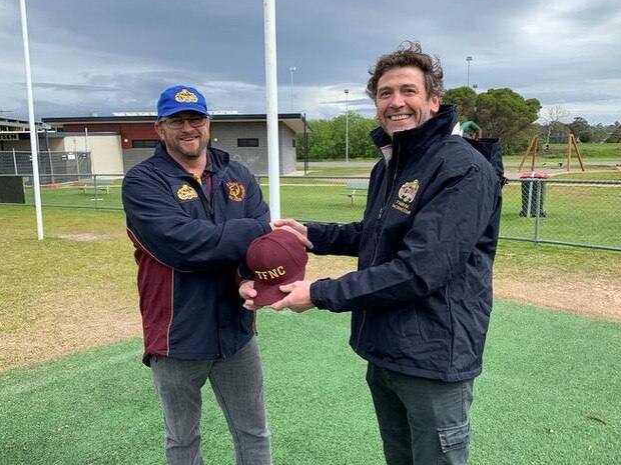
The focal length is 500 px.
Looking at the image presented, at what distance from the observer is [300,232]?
2422mm

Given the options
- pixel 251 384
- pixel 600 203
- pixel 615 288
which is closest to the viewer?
pixel 251 384

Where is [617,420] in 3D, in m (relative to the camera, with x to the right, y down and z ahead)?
(2.04, 1.25, 3.32)

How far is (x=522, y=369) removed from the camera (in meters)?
4.12

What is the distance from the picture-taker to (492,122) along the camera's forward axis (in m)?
55.6

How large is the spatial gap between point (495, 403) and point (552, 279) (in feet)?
13.2

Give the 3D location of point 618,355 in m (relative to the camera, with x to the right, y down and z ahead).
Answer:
(2.70, 1.08, 4.39)

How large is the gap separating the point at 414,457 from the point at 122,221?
12640 mm

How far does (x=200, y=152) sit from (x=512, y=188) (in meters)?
18.4

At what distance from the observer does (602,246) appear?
8171 millimetres

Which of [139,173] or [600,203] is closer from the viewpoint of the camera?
[139,173]

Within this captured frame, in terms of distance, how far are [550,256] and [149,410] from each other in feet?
23.4

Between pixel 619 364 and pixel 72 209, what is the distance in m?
16.1

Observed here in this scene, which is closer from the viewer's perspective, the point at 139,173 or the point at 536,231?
the point at 139,173

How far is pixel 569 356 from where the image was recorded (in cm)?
436

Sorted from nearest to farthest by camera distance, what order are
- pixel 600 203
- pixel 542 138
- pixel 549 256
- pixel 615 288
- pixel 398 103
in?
pixel 398 103 < pixel 615 288 < pixel 549 256 < pixel 600 203 < pixel 542 138

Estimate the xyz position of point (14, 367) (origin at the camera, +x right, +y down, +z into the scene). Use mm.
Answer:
(-2575, 1176, 4324)

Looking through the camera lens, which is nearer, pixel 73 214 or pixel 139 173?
pixel 139 173

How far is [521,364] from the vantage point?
422 cm

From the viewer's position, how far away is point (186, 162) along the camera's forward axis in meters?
2.28

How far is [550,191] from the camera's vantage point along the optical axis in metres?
18.7

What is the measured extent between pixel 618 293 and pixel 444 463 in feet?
18.0

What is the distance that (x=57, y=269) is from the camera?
309 inches
